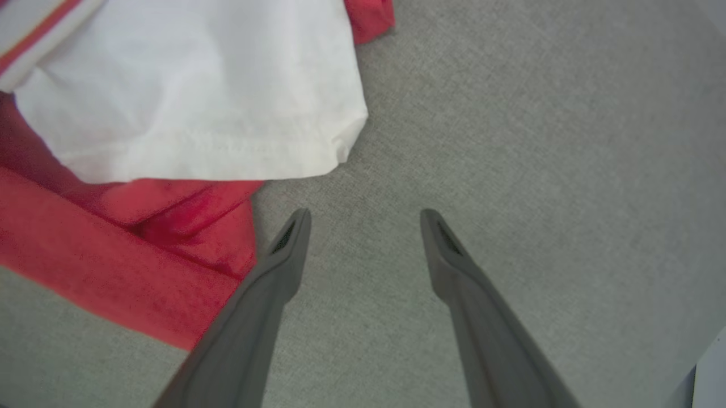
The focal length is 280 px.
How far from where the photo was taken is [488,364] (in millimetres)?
59

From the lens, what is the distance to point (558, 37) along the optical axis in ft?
0.463

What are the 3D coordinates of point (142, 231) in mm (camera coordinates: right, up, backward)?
(-95, -13, -117)

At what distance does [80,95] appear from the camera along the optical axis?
0.319ft

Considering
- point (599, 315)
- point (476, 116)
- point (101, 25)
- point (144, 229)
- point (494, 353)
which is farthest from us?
point (599, 315)

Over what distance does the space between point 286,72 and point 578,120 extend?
15.4cm

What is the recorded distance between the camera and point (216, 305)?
116 millimetres

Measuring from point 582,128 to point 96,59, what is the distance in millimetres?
226

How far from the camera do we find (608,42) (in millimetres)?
146

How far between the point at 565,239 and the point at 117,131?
226 mm

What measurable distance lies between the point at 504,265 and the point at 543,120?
0.082 metres

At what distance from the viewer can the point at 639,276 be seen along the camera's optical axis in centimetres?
17.2

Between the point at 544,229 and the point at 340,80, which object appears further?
the point at 544,229

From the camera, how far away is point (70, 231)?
0.098 m

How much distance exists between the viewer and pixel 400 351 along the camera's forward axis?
0.160m

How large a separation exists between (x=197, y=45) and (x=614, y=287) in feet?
0.843

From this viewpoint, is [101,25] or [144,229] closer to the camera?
[101,25]

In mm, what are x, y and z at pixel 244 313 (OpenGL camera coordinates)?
(-28, -27, -66)

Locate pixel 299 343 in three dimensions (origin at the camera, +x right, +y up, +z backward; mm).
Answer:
(-35, -80, -153)

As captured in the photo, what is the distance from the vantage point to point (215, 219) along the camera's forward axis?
0.122 metres

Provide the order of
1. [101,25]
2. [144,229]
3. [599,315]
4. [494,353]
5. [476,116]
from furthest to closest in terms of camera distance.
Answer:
1. [599,315]
2. [476,116]
3. [144,229]
4. [101,25]
5. [494,353]

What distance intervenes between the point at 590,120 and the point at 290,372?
22.1 centimetres

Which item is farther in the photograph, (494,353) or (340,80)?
(340,80)
